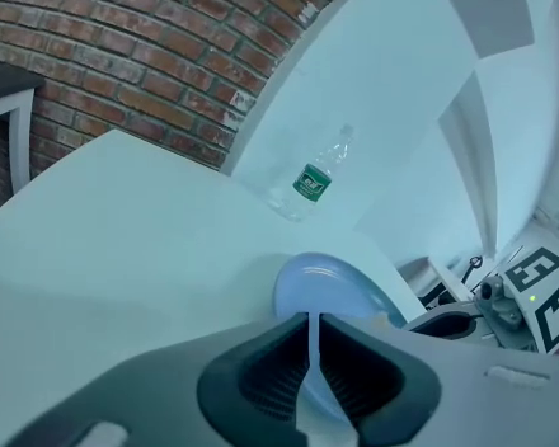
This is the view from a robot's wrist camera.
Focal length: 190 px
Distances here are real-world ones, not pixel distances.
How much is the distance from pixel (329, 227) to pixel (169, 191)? 386 mm
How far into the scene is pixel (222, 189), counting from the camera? 357 mm
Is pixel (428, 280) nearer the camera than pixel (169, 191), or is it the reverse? pixel (169, 191)
